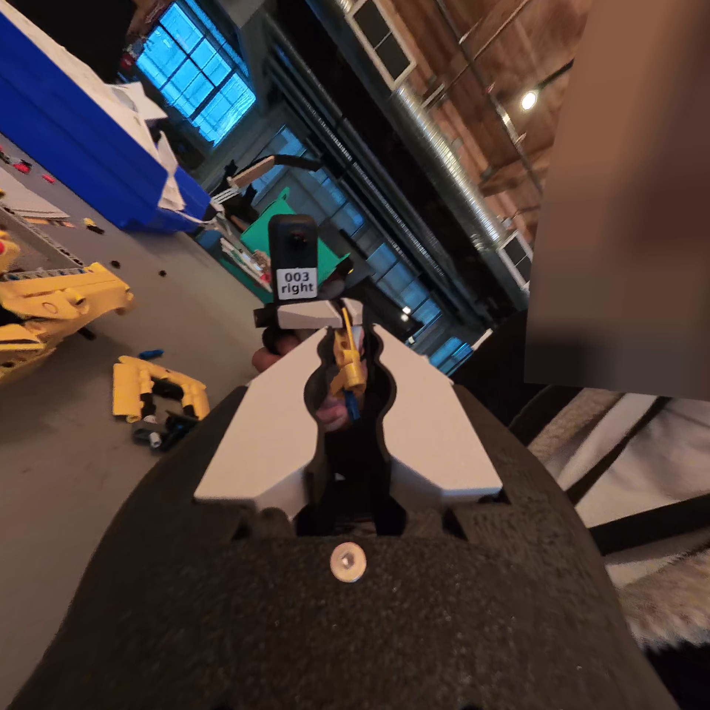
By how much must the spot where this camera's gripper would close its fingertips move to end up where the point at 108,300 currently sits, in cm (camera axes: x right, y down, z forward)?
(-15.4, -2.0, 3.3)

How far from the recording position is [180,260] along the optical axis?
49.1 centimetres

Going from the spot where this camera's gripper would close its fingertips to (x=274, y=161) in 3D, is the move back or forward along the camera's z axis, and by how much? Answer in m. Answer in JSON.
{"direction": "forward", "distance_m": 1.222}

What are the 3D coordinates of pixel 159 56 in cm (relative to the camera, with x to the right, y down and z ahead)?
(-314.9, -480.6, 480.0)

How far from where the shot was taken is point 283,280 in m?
0.290

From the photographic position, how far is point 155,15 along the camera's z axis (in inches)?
119.61

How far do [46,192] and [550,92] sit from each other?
12.516ft

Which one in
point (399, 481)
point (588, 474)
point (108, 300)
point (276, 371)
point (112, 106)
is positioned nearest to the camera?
point (399, 481)

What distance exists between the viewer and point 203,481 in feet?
0.218

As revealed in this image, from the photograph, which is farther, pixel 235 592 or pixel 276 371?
pixel 276 371

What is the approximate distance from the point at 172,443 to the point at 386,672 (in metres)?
0.188

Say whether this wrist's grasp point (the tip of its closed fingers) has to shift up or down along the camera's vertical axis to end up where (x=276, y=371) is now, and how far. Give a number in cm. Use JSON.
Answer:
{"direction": "down", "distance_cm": 2.0}

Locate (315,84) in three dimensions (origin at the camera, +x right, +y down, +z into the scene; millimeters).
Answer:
(-602, -4101, 4510)

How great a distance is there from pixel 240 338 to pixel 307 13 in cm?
575.6

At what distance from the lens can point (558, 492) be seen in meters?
0.064

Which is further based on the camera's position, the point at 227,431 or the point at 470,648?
the point at 227,431

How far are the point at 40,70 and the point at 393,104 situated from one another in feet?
11.881

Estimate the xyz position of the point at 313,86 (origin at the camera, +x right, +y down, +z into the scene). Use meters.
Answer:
(-0.635, -4.132, 4.588)

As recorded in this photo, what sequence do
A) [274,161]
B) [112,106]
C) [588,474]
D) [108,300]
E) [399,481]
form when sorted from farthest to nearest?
[274,161] → [112,106] → [588,474] → [108,300] → [399,481]

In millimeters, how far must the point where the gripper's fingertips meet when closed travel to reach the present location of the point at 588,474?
234

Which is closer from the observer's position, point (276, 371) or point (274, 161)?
point (276, 371)

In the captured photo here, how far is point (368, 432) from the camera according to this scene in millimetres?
350

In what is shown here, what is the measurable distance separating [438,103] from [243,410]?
4.669 metres

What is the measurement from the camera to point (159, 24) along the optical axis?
4.682 metres

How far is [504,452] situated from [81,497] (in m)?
0.179

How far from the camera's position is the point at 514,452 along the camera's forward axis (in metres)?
0.073

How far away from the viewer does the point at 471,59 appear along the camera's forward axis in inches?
93.76
